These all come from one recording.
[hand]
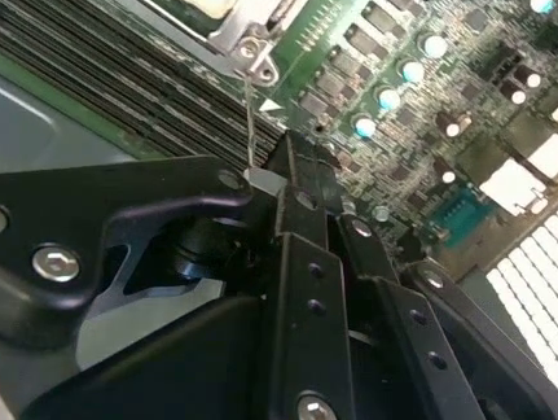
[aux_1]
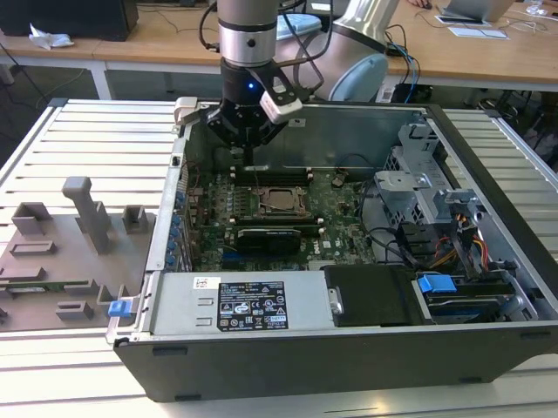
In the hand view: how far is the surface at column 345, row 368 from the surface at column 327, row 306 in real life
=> 0.013 m
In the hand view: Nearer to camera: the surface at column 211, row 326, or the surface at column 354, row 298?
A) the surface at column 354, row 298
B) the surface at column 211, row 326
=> B
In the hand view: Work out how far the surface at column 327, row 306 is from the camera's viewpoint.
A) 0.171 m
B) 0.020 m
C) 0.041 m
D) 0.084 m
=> D
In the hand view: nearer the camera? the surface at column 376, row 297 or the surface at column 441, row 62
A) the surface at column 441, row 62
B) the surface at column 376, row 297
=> B
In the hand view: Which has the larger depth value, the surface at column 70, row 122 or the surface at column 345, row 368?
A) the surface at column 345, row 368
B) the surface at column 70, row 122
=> B
